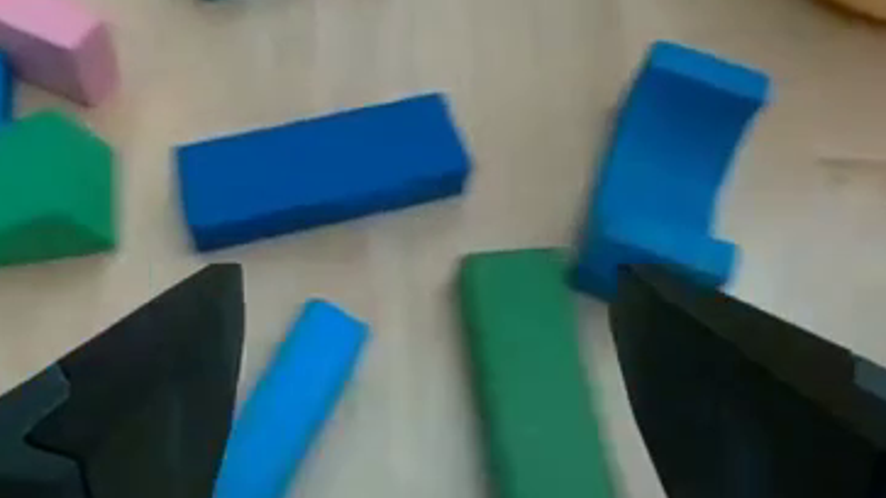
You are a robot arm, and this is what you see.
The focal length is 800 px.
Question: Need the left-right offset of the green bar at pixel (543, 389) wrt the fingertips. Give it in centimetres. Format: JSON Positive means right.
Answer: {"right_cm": 3.0}

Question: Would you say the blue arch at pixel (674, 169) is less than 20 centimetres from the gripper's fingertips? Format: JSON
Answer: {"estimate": true}

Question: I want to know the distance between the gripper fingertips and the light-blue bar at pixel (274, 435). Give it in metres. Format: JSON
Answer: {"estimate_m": 0.059}

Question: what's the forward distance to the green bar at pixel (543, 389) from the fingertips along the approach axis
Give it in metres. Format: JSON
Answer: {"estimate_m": 0.043}

